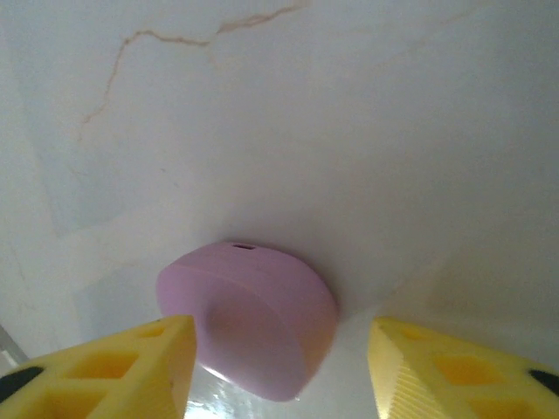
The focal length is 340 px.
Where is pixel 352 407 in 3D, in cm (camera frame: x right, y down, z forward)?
(2.5, 6.6, 11.3)

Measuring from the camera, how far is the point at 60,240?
222mm

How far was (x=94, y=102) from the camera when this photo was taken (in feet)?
0.460

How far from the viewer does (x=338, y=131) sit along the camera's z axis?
0.268 feet

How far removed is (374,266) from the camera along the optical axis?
0.089 metres

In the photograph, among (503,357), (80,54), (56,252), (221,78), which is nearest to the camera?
(503,357)

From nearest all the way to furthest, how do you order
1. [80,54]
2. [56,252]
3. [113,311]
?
[80,54], [113,311], [56,252]

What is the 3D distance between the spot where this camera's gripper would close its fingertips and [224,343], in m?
0.018

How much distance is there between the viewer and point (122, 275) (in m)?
0.183

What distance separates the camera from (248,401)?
0.501ft

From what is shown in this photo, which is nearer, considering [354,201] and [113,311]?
[354,201]

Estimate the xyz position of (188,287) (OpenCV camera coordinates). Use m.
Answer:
(-0.026, 0.023, 0.100)

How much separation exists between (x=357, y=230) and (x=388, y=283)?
16mm

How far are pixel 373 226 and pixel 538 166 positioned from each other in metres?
0.035

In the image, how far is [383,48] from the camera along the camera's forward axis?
6.9 centimetres

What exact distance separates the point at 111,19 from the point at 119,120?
35 mm

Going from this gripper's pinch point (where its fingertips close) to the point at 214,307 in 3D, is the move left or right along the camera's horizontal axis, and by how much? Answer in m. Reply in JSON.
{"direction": "left", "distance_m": 0.019}

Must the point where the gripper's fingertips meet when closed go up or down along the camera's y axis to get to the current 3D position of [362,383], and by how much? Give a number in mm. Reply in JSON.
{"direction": "down", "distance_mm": 21}

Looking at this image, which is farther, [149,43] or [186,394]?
[149,43]

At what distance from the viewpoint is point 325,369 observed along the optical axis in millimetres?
114

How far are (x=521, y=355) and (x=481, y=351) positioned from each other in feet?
0.039

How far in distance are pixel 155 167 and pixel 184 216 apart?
0.073ft

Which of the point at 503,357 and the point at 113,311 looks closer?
the point at 503,357

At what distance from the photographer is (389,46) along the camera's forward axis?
6.9 centimetres

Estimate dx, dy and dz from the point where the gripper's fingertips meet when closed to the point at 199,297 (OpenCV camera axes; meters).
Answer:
(-0.024, -0.009, 0.004)

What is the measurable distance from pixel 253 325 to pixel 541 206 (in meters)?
0.067

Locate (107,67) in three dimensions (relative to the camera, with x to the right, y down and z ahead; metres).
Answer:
(-0.063, -0.053, 0.126)
